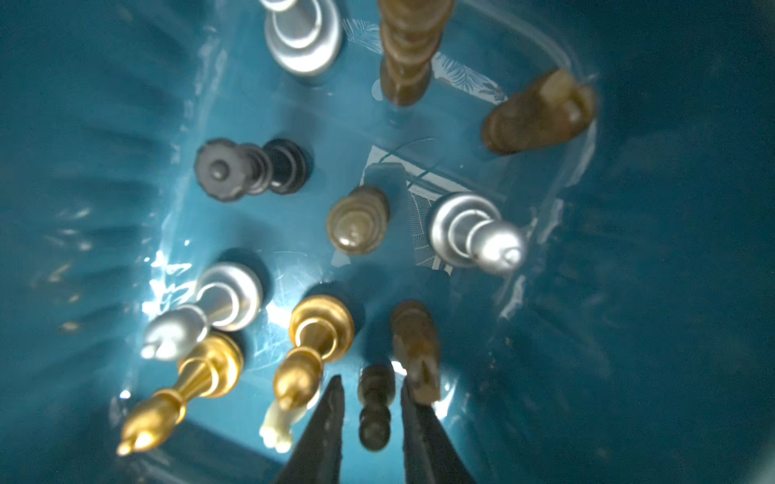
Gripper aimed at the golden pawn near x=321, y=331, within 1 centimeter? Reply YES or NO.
NO
